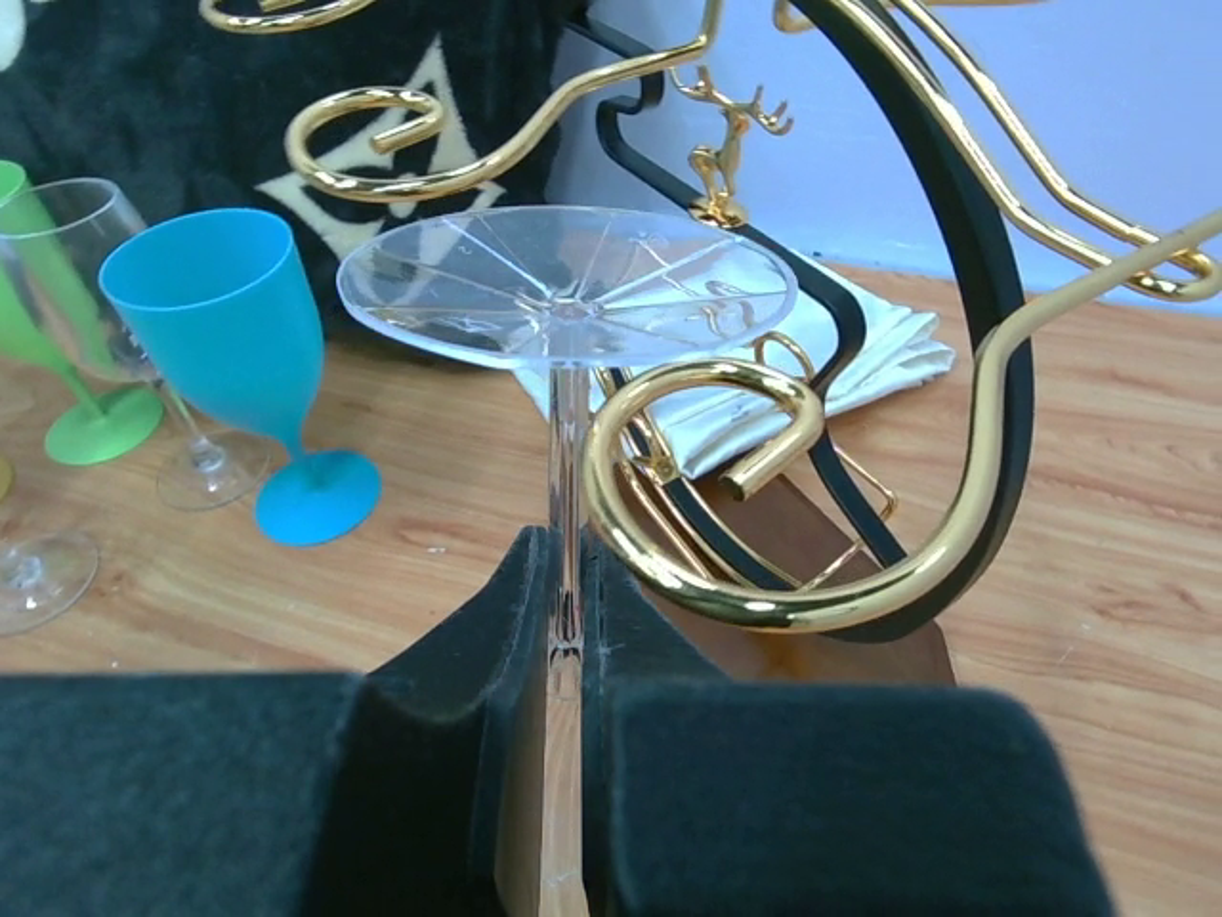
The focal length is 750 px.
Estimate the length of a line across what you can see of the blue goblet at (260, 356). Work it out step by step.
True size ≈ 18.3 cm
Opposite edges: (170, 220), (367, 516)
Size in the image = √((367 − 170)² + (516 − 220)²) = 356 px
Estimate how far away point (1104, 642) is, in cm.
35.7
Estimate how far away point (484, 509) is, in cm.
43.5
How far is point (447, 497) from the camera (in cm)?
44.2
